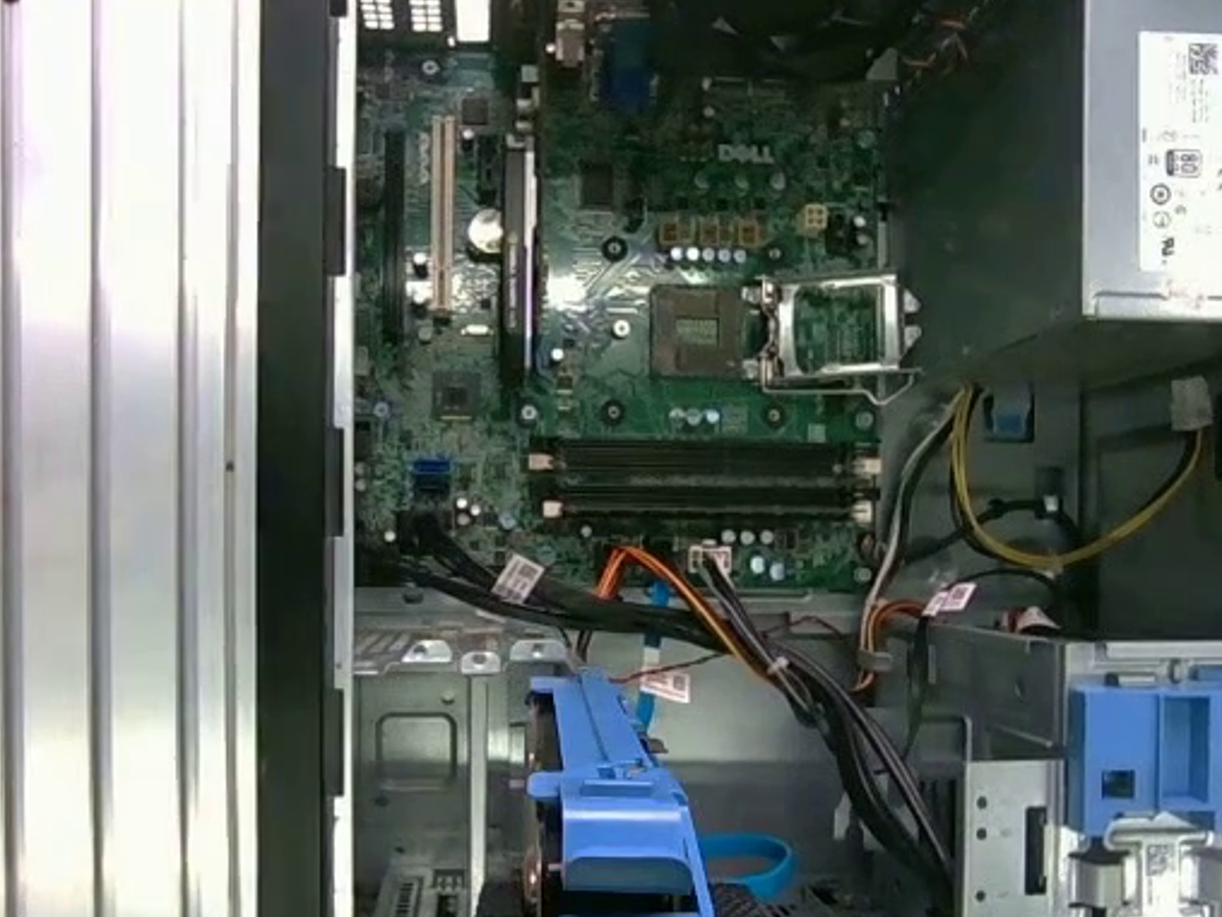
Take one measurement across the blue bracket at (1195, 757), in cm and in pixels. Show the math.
Physical size: about 4.6 cm
Endpoints: (1192, 683), (1198, 825)
Size in pixels = sqrt((1198 - 1192)^2 + (825 - 683)^2) = 142 px
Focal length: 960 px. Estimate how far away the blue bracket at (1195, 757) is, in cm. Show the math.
Distance = focal length * physical size / size in pixels = 960 * 4.6 / 142 = 31.1 cm
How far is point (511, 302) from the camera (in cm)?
36.3
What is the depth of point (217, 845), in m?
0.44
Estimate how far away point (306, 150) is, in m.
0.27
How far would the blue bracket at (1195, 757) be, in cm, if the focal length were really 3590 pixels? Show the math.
Distance = focal length * physical size / size in pixels = 3590 * 4.6 / 142 = 116.3 cm
